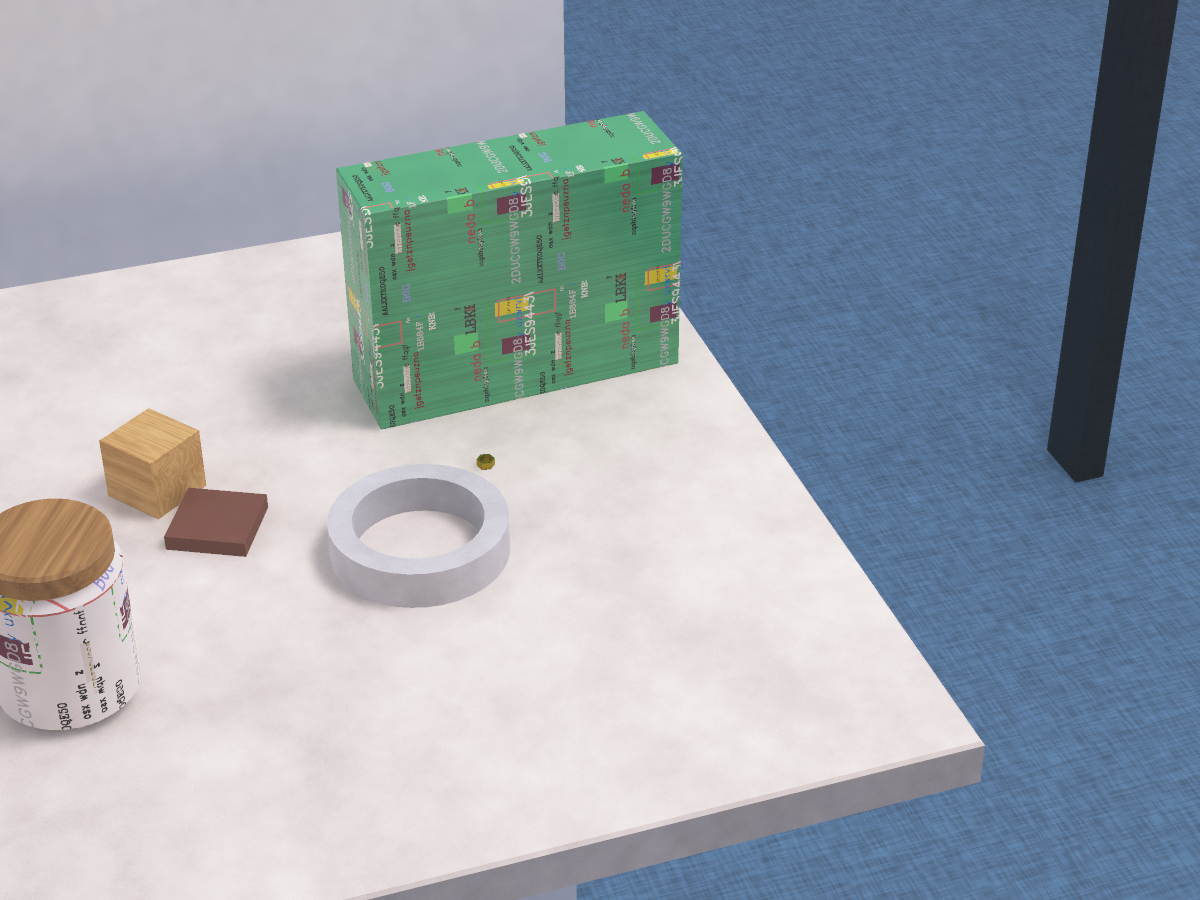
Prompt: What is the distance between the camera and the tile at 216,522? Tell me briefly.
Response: 1.30 m, roughly.

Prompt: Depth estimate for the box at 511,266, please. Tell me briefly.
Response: Approximately 1.36 m.

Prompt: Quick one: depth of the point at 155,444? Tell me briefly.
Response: 1.31 m, roughly.

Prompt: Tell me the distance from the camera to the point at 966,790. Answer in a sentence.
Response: That's 2.44 m.

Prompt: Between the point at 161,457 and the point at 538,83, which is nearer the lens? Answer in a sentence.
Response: It looks like the point at 161,457 is nearer.

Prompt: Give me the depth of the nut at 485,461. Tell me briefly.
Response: 1.36 m, roughly.

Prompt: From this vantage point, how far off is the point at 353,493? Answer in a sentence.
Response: The point at 353,493 sits about 1.30 m away.

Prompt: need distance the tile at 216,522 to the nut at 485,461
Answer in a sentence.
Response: That's roughly 0.17 m.

